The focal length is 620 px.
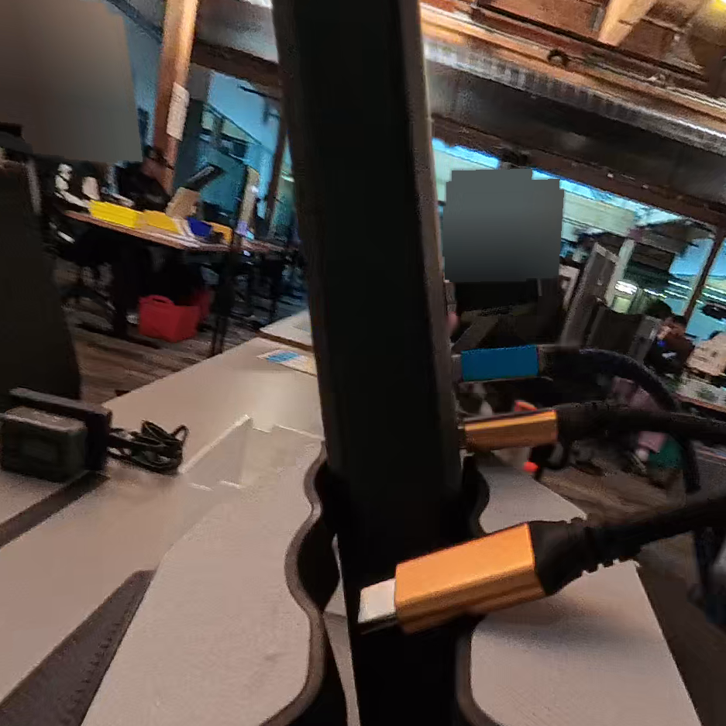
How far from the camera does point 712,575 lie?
224 millimetres

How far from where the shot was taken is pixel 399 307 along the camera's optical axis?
10.9cm

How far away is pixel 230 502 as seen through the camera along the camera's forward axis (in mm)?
108

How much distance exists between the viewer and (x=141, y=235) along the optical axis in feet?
14.027

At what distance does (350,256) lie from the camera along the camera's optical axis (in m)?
0.110

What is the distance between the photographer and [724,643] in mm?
72

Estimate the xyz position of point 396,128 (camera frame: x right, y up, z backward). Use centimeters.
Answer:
(0.6, 3.6, -11.0)

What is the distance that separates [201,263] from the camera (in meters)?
5.156

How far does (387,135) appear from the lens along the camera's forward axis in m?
0.110

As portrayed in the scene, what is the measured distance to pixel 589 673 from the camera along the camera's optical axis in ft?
0.224
